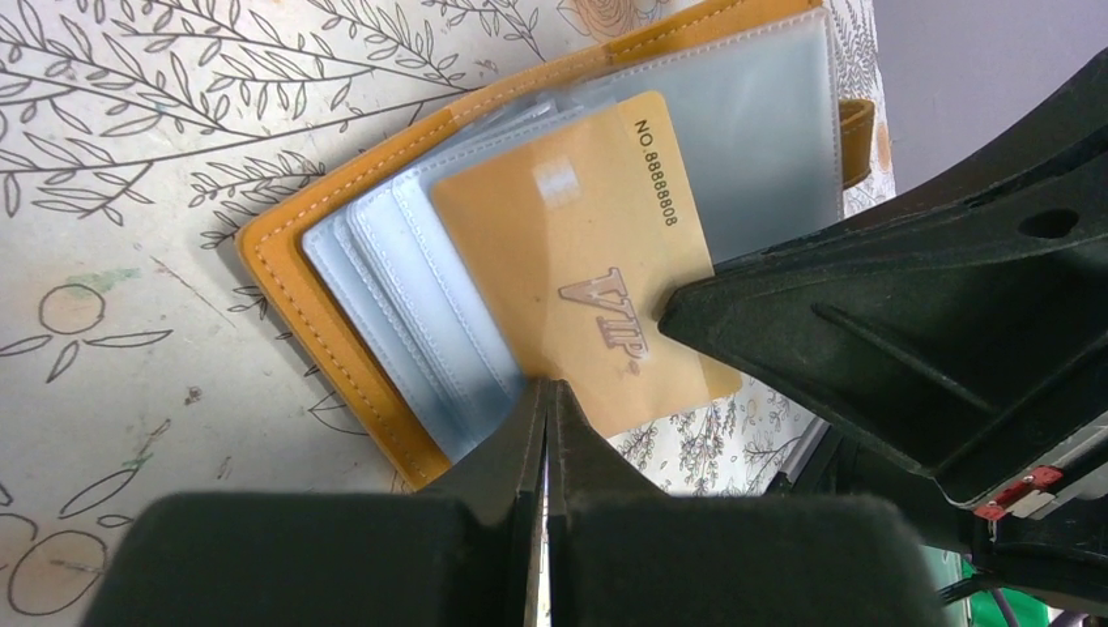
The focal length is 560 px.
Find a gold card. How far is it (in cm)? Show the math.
Location: (571, 218)
Endpoints: (498, 324), (702, 235)
Apparent size = √((702 - 498)² + (324 - 235)²) = 223 px
Real size ≈ 5.3 cm
Distance = focal length × real size / apparent size = 560 × 5.3 / 223 = 13.3 cm
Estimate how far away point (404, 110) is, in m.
0.136
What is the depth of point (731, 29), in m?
0.131
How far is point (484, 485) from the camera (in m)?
0.080
